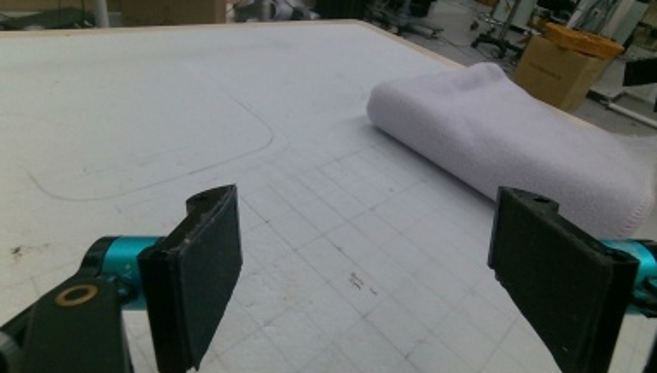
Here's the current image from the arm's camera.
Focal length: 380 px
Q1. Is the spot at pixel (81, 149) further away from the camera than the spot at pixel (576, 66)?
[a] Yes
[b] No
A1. [b]

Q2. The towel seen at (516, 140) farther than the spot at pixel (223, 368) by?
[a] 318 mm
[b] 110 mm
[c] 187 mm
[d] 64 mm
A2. [b]

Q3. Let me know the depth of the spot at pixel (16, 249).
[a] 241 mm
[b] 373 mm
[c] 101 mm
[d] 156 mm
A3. [d]

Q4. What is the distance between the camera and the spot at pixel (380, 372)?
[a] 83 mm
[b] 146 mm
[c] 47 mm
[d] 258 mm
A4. [b]

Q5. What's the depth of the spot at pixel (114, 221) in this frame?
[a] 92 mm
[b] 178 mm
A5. [b]

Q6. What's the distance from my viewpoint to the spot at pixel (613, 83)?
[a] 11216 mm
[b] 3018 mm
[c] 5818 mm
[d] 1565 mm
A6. [b]

